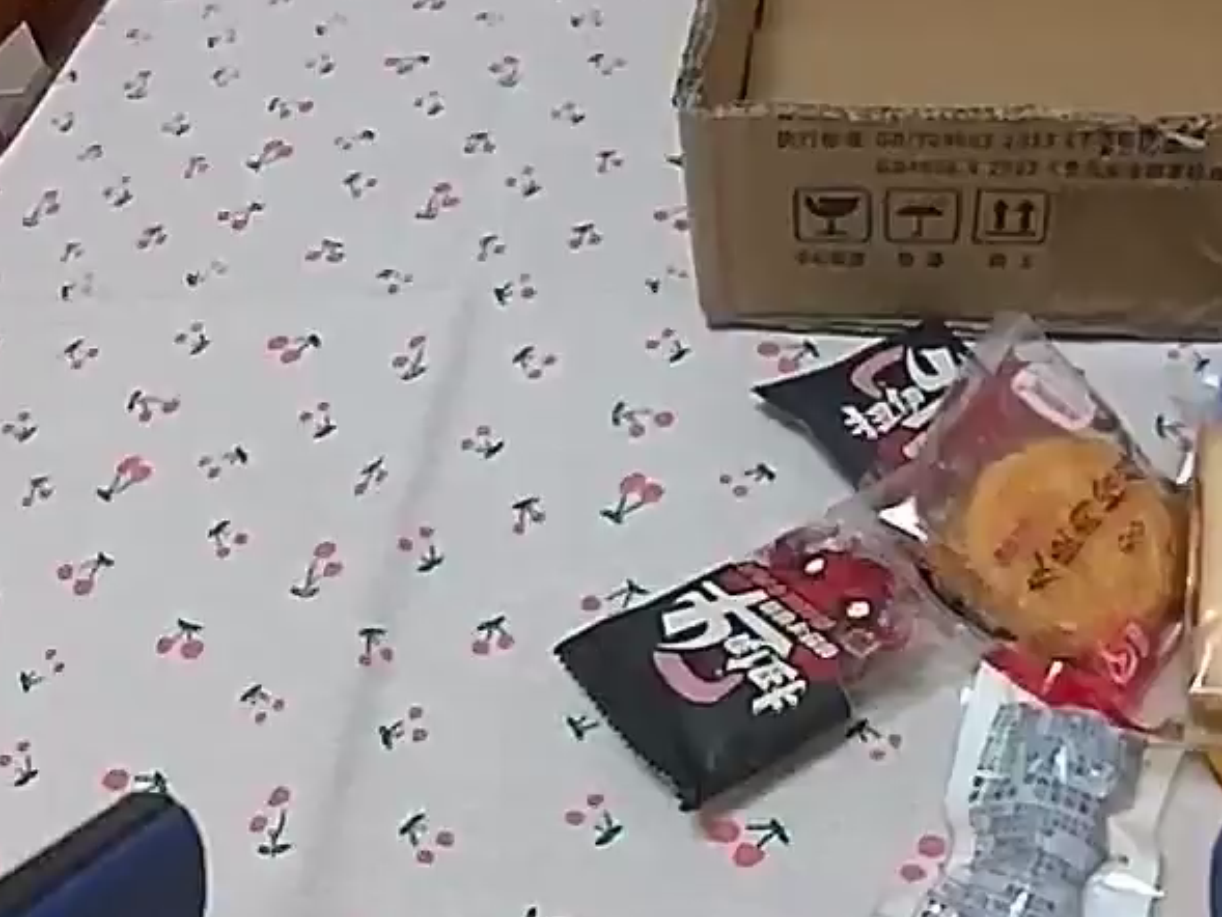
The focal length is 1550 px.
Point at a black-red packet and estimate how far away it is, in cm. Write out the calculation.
Location: (731, 671)
Opposite edges: (618, 733), (919, 593)
Apparent size = √((919 - 618)² + (733 - 593)²) = 332 px
Actual size ≈ 7.9 cm
Distance from the camera = focal length × actual size / apparent size = 1550 × 7.9 / 332 = 36.9 cm
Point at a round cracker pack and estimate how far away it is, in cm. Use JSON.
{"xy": [1052, 525], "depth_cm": 36.0}
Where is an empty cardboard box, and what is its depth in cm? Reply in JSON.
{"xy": [1125, 214], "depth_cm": 40.8}
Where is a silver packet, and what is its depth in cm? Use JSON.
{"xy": [1011, 888], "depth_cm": 31.5}
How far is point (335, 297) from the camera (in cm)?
47.5
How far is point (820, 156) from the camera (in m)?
0.402
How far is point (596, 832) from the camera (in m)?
0.344
